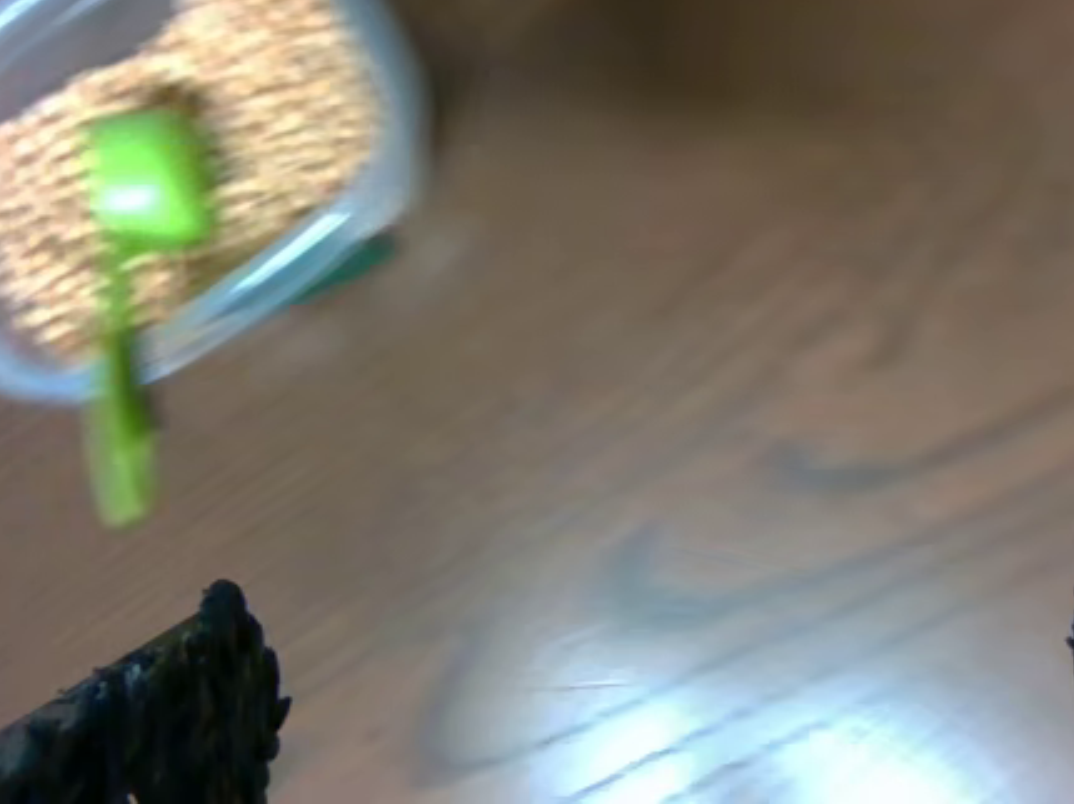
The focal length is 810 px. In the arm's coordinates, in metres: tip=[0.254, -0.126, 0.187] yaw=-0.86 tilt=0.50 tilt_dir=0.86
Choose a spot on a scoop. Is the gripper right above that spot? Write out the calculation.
Scoop: at (146, 146)
Where the gripper would land: (688, 484)
Error right in the image ≈ -0.164 m
Error up in the image ≈ 0.107 m
Image right, in the arm's axes = (cos(yaw), sin(yaw)) = (cos(-0.86), sin(-0.86)) = (0.652, -0.758)
Image up, in the arm's axes = (-sin(yaw), cos(yaw)) = (0.758, 0.652)
Move = error right × image right + error up × image up = -0.164 × (0.652, -0.758) + 0.107 × (0.758, 0.652) = (-0.026, 0.194) m
New position = tip + move = (0.254, -0.126) + (-0.026, 0.194) = (0.228, 0.068) m
Length of the move = √((-0.026)² + 0.194²) = 0.196 m
Lined up (within 0.02 m)? 0.196 ≥ 0.02, so no
